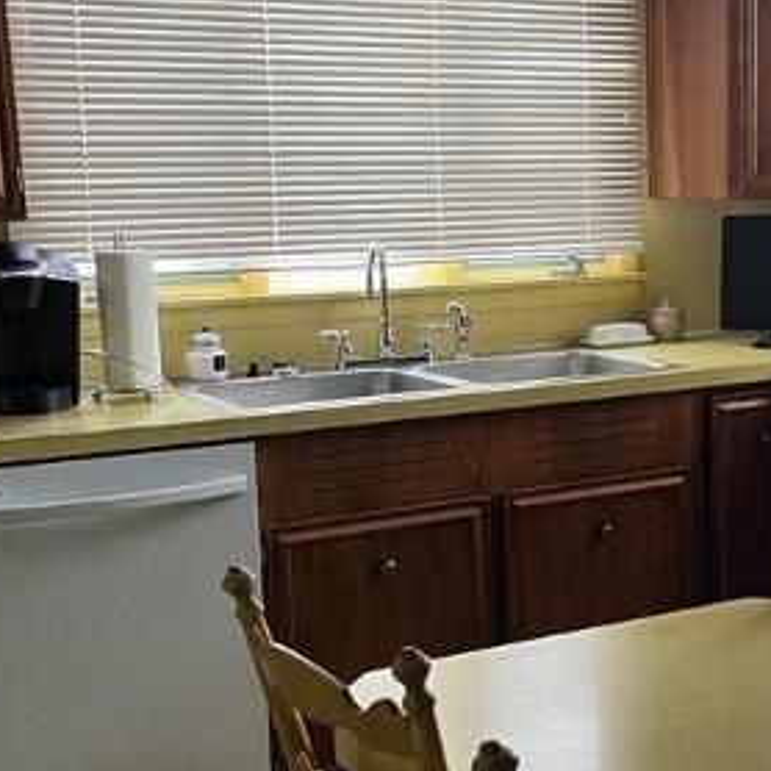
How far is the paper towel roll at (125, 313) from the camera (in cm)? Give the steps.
Edge pixels: (122, 249), (134, 394)
True size ≈ 31.5 cm
Apparent size = sqrt((134 - 122)^2 + (394 - 249)^2) = 145 px
Focal length ≈ 1570 px
Distance = focal length * true size / apparent size = 1570 * 31.5 / 145 = 341.1 cm
